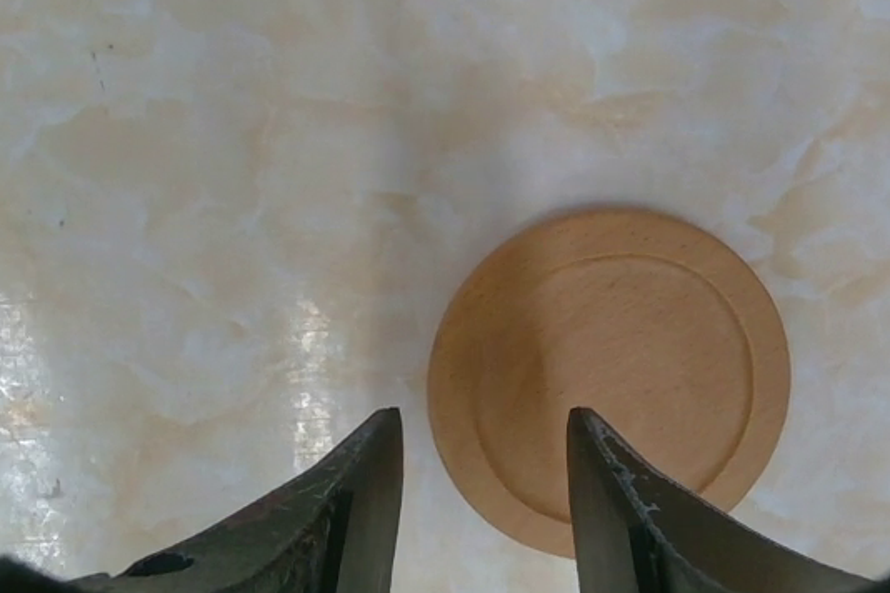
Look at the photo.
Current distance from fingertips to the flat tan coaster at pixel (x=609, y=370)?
around 4.4 centimeters

